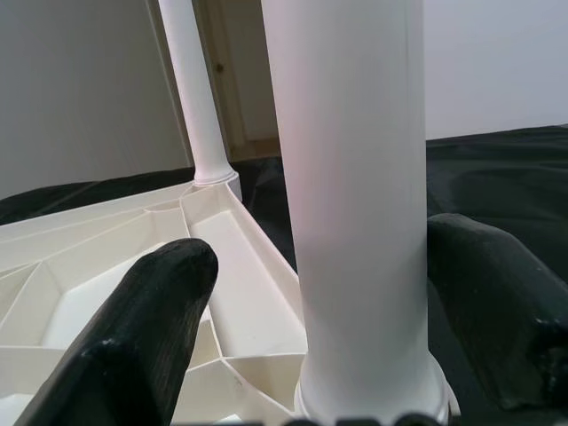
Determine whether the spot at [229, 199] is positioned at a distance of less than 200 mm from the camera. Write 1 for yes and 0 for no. 0
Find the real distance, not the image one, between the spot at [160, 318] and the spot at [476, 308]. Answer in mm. 64
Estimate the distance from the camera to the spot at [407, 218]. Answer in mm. 81
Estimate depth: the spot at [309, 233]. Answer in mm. 87
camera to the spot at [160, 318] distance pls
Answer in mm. 67
